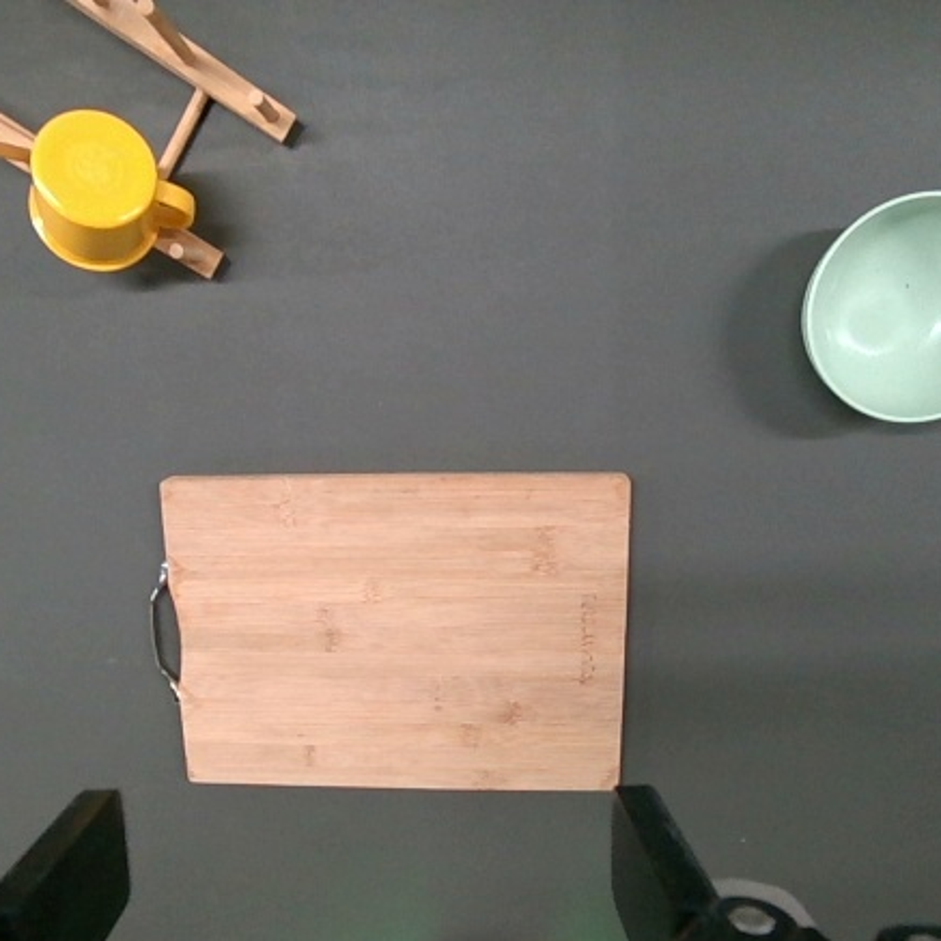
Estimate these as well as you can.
Please report the distance between the lens and the cutting board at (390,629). Round it. Don't use digits.
Answer:
Sixty-one centimetres
